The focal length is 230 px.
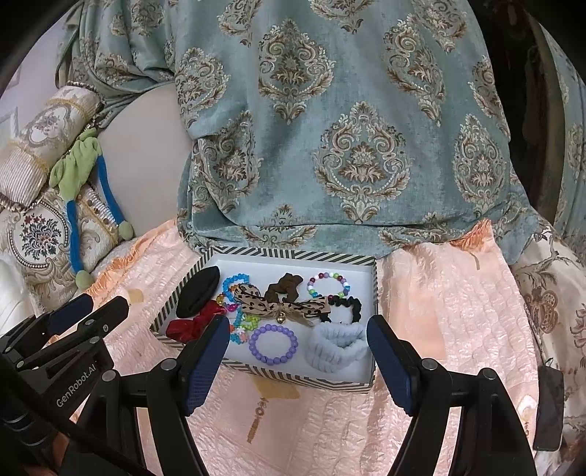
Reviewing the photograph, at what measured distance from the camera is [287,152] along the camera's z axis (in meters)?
0.458

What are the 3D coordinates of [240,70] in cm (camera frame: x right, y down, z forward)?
(-13.8, -47.4, 40.3)

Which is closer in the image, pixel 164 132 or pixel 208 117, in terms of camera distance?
pixel 208 117

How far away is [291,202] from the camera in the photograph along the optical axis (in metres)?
0.493

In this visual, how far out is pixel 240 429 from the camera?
20.3 cm

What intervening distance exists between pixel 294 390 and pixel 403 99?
0.529m

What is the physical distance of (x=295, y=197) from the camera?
1.597ft

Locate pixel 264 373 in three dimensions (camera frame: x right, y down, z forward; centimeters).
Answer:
(-3.6, 13.5, 24.4)

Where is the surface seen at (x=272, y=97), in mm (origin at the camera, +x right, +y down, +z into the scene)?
(-47, -331, 373)

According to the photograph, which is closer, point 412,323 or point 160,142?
point 412,323

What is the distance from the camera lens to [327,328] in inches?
10.26

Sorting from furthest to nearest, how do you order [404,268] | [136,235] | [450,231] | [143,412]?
1. [136,235]
2. [450,231]
3. [404,268]
4. [143,412]

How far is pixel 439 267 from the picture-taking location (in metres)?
0.349

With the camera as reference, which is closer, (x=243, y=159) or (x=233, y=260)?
(x=233, y=260)

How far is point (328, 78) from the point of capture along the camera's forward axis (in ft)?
1.240

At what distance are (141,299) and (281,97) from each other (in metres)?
0.521

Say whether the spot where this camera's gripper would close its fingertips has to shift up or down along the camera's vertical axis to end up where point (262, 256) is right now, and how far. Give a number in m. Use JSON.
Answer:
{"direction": "up", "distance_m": 0.043}

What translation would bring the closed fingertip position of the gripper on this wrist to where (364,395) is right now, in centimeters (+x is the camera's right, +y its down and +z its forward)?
(8.0, 12.3, 9.4)

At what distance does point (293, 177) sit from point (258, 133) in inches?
4.95

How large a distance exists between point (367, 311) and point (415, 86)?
0.428 m

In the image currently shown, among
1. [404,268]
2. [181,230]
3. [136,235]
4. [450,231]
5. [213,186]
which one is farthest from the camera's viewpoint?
[136,235]

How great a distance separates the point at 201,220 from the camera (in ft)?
1.723

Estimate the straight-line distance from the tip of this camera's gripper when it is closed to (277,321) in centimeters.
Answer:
21.0

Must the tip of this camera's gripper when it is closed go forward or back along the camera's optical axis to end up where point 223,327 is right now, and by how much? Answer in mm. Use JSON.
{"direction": "back", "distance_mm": 25}

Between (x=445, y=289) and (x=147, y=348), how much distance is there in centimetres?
51.5

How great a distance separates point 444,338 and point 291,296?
0.792ft

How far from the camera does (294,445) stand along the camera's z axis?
0.607 ft
